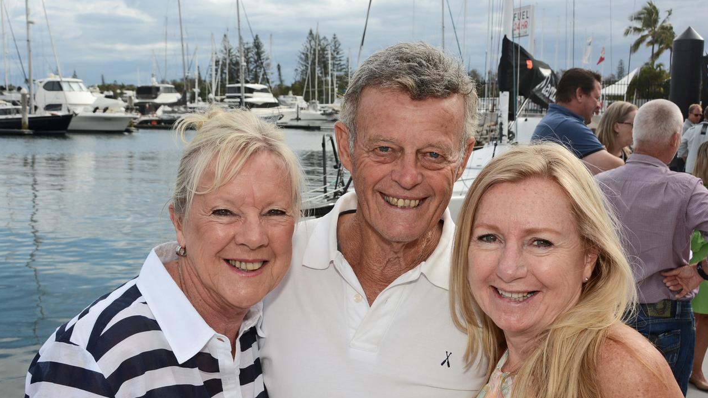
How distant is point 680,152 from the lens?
8.40 m

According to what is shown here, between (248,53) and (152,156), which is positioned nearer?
(152,156)

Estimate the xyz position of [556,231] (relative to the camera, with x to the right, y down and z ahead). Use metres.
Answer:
(0.58, 0.09, 1.69)

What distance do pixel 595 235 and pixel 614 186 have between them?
2.31 metres

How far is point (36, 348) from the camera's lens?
6.89m

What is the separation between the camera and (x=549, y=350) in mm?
1678

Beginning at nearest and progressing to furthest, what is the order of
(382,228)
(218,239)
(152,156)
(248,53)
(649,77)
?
(218,239), (382,228), (649,77), (152,156), (248,53)

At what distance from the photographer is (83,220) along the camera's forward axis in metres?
14.1

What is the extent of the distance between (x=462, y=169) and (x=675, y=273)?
76.8 inches

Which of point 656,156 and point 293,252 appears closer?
point 293,252

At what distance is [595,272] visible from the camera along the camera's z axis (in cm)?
184

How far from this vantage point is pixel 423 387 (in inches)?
80.7

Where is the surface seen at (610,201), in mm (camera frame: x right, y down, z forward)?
(1692, 18, 3884)

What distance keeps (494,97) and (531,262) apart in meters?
10.6

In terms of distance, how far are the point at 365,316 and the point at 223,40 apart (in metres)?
66.4

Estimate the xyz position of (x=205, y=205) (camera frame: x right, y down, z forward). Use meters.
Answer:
(-0.46, 0.02, 1.81)

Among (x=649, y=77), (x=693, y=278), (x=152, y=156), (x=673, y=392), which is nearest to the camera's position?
(x=673, y=392)

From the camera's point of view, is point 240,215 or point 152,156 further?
point 152,156

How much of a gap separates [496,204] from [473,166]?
20.9 ft

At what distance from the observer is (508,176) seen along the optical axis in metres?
1.77

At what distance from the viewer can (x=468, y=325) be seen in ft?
6.73

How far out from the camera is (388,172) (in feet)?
7.14

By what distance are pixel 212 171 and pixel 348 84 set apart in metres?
0.80
